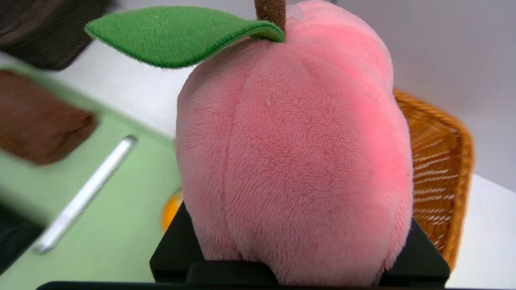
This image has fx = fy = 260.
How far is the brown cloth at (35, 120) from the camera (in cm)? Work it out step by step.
Actual size ≈ 8.0 cm
Edges: (16, 155), (50, 93)
Apparent size = sqrt((50 - 16)^2 + (155 - 93)^2) = 71 px
Distance from the camera = focal length * actual size / apparent size = 260 * 8.0 / 71 = 29.3 cm
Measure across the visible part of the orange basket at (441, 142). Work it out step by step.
Actual size ≈ 16.9 cm
Edges: (431, 105), (455, 259)
Apparent size = sqrt((455 - 431)^2 + (259 - 105)^2) = 156 px
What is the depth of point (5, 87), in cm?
29.0
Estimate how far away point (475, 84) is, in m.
0.263
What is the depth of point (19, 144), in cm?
28.4
